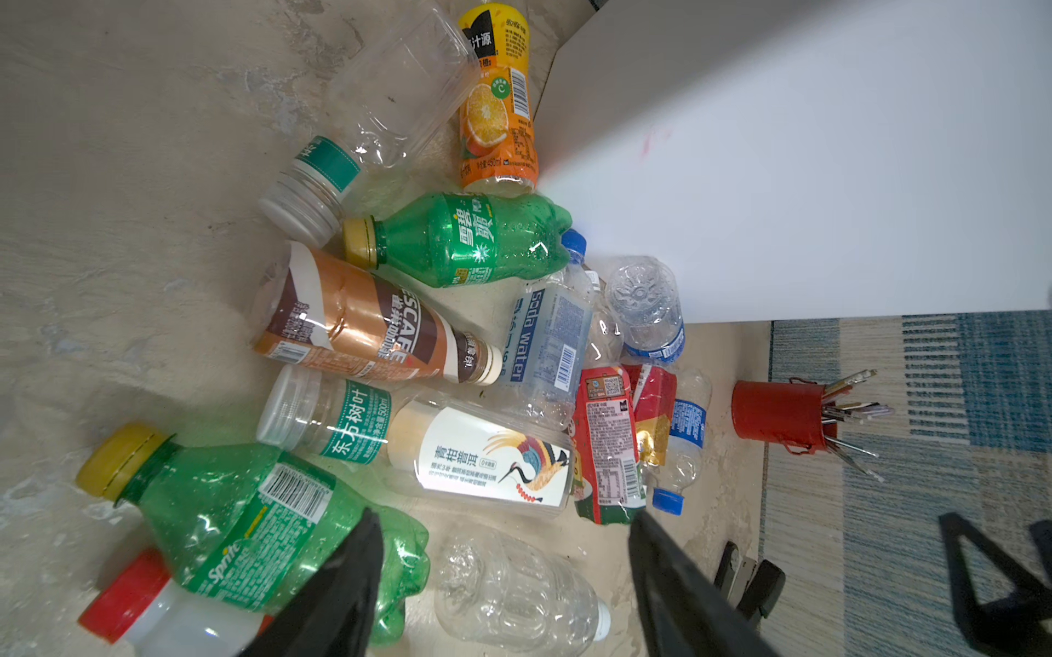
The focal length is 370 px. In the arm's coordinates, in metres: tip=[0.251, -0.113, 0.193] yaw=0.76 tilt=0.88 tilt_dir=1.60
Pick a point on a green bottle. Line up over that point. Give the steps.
Green bottle: pixel (455, 238)
Going straight down, the gripper lands at: (344, 451)
Gap right in the image ≈ 0.054 m
Gap up in the image ≈ 0.117 m
Image right, in the arm's axes = (cos(yaw), sin(yaw)) = (cos(0.76), sin(0.76)) = (0.725, 0.689)
Image up, in the arm's axes = (-sin(yaw), cos(yaw)) = (-0.689, 0.725)
Move = gap right * image right + gap up * image up = 0.054 * (0.725, 0.689) + 0.117 * (-0.689, 0.725) = (-0.041, 0.122) m
New position = tip + move = (0.251, -0.113) + (-0.041, 0.122) = (0.210, 0.009) m
Distance to move = sqrt((-0.041)^2 + 0.122^2) = 0.129 m
Lined up already (within 0.02 m)? 0.129 >= 0.02, so no
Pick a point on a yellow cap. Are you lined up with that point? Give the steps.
Yellow cap: pixel (126, 450)
Going straight down, the gripper lands at: (344, 451)
Gap right in the image ≈ -0.085 m
Gap up in the image ≈ 0.008 m
Image right, in the arm's axes = (cos(yaw), sin(yaw)) = (cos(0.76), sin(0.76)) = (0.725, 0.689)
Image up, in the arm's axes = (-sin(yaw), cos(yaw)) = (-0.689, 0.725)
Move = gap right * image right + gap up * image up = -0.085 * (0.725, 0.689) + 0.008 * (-0.689, 0.725) = (-0.067, -0.053) m
New position = tip + move = (0.251, -0.113) + (-0.067, -0.053) = (0.184, -0.166) m
Distance to move = sqrt((-0.067)^2 + (-0.053)^2) = 0.085 m
Lined up (within 0.02 m)? 0.085 >= 0.02, so no
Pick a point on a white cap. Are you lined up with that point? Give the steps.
White cap: pixel (297, 386)
Going straight down, the gripper lands at: (344, 451)
Gap right in the image ≈ -0.023 m
Gap up in the image ≈ 0.032 m
Image right, in the arm's axes = (cos(yaw), sin(yaw)) = (cos(0.76), sin(0.76)) = (0.725, 0.689)
Image up, in the arm's axes = (-sin(yaw), cos(yaw)) = (-0.689, 0.725)
Move = gap right * image right + gap up * image up = -0.023 * (0.725, 0.689) + 0.032 * (-0.689, 0.725) = (-0.039, 0.007) m
New position = tip + move = (0.251, -0.113) + (-0.039, 0.007) = (0.212, -0.106) m
Distance to move = sqrt((-0.039)^2 + 0.007^2) = 0.040 m
Lined up (within 0.02 m)? 0.040 >= 0.02, so no
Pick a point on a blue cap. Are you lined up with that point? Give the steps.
Blue cap: pixel (666, 502)
Going straight down, the gripper lands at: (344, 451)
Gap right in the image ≈ 0.342 m
Gap up in the image ≈ -0.093 m
Image right, in the arm's axes = (cos(yaw), sin(yaw)) = (cos(0.76), sin(0.76)) = (0.725, 0.689)
Image up, in the arm's axes = (-sin(yaw), cos(yaw)) = (-0.689, 0.725)
Move = gap right * image right + gap up * image up = 0.342 * (0.725, 0.689) + (-0.093) * (-0.689, 0.725) = (0.312, 0.168) m
New position = tip + move = (0.251, -0.113) + (0.312, 0.168) = (0.563, 0.055) m
Distance to move = sqrt(0.312^2 + 0.168^2) = 0.354 m
Lined up (within 0.02 m)? 0.354 >= 0.02, so no
